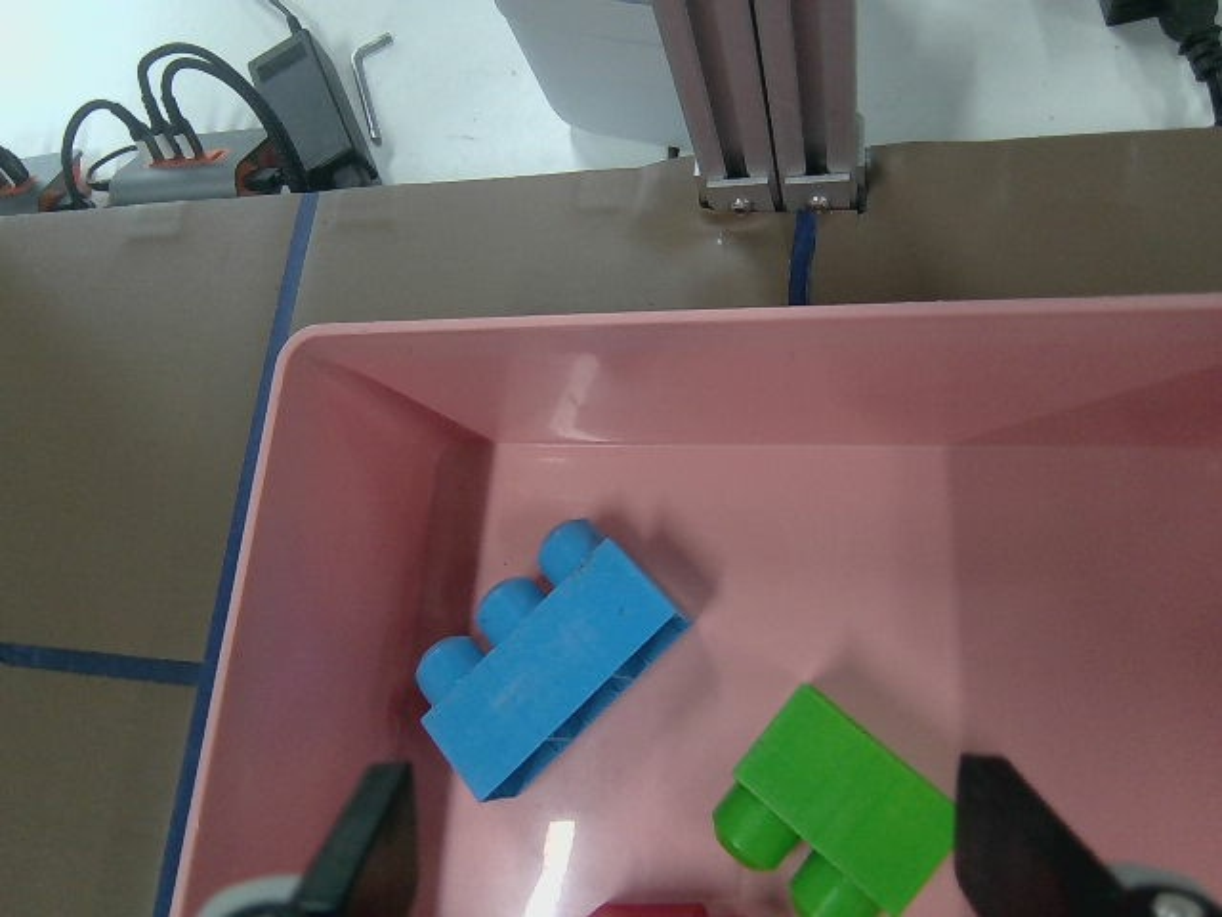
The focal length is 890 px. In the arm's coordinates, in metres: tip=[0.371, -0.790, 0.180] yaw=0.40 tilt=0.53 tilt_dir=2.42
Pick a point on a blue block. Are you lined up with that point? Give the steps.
Blue block: pixel (554, 660)
Spot straight below the gripper: (760, 784)
Error right in the image ≈ -0.069 m
Error up in the image ≈ 0.043 m
Image right, in the arm's axes = (cos(yaw), sin(yaw)) = (cos(0.40), sin(0.40)) = (0.921, 0.389)
Image up, in the arm's axes = (-sin(yaw), cos(yaw)) = (-0.389, 0.921)
Move = error right * image right + error up * image up = -0.069 * (0.921, 0.389) + 0.043 * (-0.389, 0.921) = (-0.080, 0.013) m
New position = tip + move = (0.371, -0.790) + (-0.080, 0.013) = (0.291, -0.777) m
Distance to move = sqrt((-0.080)^2 + 0.013^2) = 0.081 m
Lined up (within 0.02 m)? 0.081 >= 0.02, so no
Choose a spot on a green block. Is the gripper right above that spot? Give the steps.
Green block: pixel (841, 803)
Spot straight below the gripper: (760, 784)
Error right in the image ≈ 0.025 m
Error up in the image ≈ -0.006 m
Image right, in the arm's axes = (cos(yaw), sin(yaw)) = (cos(0.40), sin(0.40)) = (0.921, 0.389)
Image up, in the arm's axes = (-sin(yaw), cos(yaw)) = (-0.389, 0.921)
Move = error right * image right + error up * image up = 0.025 * (0.921, 0.389) + (-0.006) * (-0.389, 0.921) = (0.025, 0.004) m
New position = tip + move = (0.371, -0.790) + (0.025, 0.004) = (0.396, -0.786) m
Distance to move = sqrt(0.025^2 + 0.004^2) = 0.025 m
Lined up (within 0.02 m)? 0.025 >= 0.02, so no
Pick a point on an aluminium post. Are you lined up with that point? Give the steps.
Aluminium post: pixel (776, 94)
Spot straight below the gripper: (760, 784)
Error right in the image ≈ 0.028 m
Error up in the image ≈ 0.224 m
Image right, in the arm's axes = (cos(yaw), sin(yaw)) = (cos(0.40), sin(0.40)) = (0.921, 0.389)
Image up, in the arm's axes = (-sin(yaw), cos(yaw)) = (-0.389, 0.921)
Move = error right * image right + error up * image up = 0.028 * (0.921, 0.389) + 0.224 * (-0.389, 0.921) = (-0.061, 0.217) m
New position = tip + move = (0.371, -0.790) + (-0.061, 0.217) = (0.310, -0.573) m
Distance to move = sqrt((-0.061)^2 + 0.217^2) = 0.225 m
Lined up (within 0.02 m)? 0.225 >= 0.02, so no
